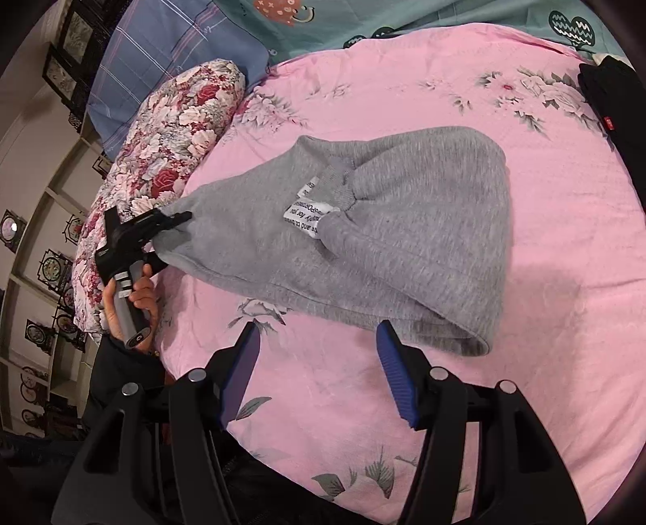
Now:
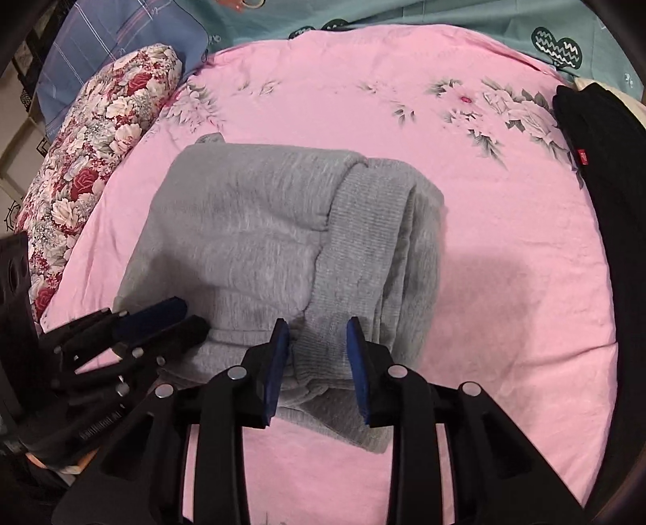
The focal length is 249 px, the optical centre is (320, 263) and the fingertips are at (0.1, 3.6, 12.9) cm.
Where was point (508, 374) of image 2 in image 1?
[578, 294]
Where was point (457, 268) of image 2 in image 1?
[524, 213]
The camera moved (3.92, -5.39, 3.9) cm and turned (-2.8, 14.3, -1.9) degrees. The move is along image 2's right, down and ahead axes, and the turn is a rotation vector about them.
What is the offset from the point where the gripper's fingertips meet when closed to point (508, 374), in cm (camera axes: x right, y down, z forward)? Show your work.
Same point in image 1: (578, 294)
Lens distortion: too large to triangulate
Estimated depth: about 12.5 cm
Right of the camera: about 13.3 cm
Down from the camera: about 7.9 cm
Offset = (right, down, depth) - fingertips = (13.3, 7.9, 12.5) - (0.1, 3.6, 12.9) = (13.2, 4.3, -0.4) cm
Between the fingers? no
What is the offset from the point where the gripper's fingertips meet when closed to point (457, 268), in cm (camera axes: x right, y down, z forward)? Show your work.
Same point in image 1: (524, 213)
Lens distortion: too large to triangulate
Estimated depth: about 16.9 cm
Right of the camera: about 10.4 cm
Down from the camera: about 0.4 cm
Offset = (right, down, depth) - fingertips = (10.4, 0.4, 16.9) - (0.1, 3.6, 12.9) = (10.3, -3.2, 4.0) cm
Between the fingers? no
